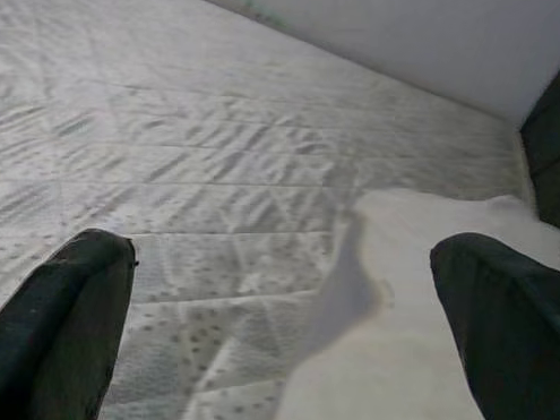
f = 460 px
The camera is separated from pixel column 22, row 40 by 0.834 metres.
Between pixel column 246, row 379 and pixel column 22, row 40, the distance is 0.770 metres.
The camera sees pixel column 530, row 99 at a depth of 1.177 metres.
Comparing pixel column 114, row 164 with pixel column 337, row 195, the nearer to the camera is pixel column 114, row 164.
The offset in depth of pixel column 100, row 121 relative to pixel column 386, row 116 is -0.342 metres.
